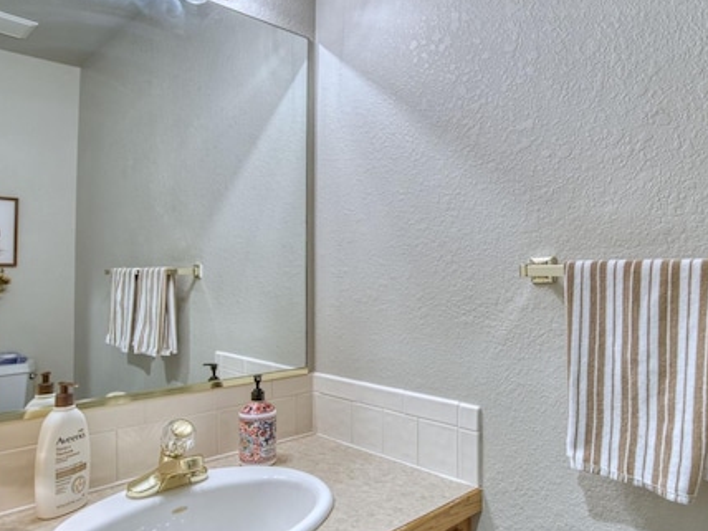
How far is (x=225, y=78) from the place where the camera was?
1.41 meters

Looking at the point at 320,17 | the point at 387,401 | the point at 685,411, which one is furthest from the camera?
the point at 320,17

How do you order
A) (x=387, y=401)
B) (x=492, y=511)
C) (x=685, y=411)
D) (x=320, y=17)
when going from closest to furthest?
1. (x=685, y=411)
2. (x=492, y=511)
3. (x=387, y=401)
4. (x=320, y=17)

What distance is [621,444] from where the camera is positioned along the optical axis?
0.77 m

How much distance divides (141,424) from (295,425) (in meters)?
0.40

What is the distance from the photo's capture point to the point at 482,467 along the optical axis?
3.35ft

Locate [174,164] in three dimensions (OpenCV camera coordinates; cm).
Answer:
(-45, -26, 132)

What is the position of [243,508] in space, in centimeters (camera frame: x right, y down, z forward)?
(-23, 51, 108)

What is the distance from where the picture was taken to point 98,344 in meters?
1.16

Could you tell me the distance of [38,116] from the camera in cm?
109

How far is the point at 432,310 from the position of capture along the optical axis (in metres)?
1.13

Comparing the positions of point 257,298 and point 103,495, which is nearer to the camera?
point 103,495

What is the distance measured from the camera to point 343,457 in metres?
1.23

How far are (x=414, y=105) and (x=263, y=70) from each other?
510mm

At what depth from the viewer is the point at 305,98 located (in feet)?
4.89

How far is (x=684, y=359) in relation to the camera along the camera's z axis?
2.30 ft

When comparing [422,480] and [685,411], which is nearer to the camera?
[685,411]

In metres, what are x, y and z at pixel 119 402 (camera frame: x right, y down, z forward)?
(-0.50, 0.29, 1.13)

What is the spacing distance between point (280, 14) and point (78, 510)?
1.29 m

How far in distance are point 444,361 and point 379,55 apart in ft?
2.59

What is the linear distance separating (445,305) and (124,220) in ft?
2.52

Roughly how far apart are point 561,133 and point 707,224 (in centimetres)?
30
